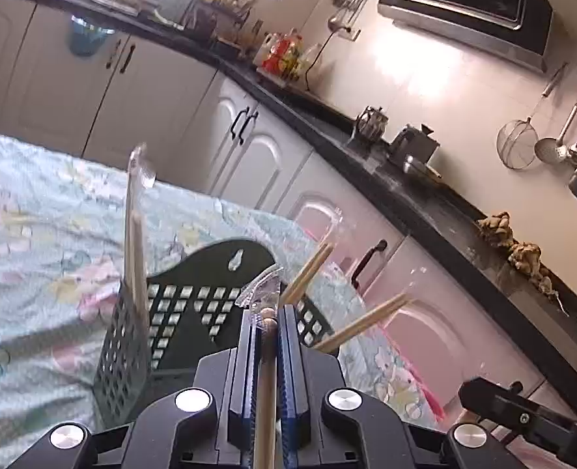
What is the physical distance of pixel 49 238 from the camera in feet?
1.328

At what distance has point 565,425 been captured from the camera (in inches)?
5.52

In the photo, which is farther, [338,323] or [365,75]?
[365,75]

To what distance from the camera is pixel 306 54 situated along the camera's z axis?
188.2 cm

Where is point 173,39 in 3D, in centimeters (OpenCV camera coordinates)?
(-46.2, -80.3, 146.6)

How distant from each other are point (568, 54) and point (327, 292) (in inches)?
45.44

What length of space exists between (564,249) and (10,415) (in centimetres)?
126.0

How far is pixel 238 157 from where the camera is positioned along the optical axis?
1.349 metres

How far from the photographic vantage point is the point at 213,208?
27.62 inches

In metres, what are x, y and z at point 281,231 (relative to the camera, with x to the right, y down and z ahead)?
(-0.013, -0.006, 0.774)

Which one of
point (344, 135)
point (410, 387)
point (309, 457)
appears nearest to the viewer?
point (309, 457)

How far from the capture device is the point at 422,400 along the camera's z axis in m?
0.523

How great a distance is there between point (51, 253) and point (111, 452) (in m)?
0.398

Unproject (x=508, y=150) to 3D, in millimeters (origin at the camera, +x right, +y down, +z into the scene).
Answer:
(706, -261, 1124)

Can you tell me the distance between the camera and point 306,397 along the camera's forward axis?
0.081 meters

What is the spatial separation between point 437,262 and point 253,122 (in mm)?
841

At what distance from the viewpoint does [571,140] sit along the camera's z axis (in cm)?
98.1

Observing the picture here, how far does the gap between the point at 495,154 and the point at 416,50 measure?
0.622 m

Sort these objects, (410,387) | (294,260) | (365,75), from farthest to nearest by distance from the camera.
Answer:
1. (365,75)
2. (294,260)
3. (410,387)

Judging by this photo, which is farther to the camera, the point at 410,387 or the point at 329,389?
the point at 410,387

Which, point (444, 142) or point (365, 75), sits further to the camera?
point (365, 75)

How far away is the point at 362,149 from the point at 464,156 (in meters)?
0.390

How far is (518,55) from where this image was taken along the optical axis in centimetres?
108.0
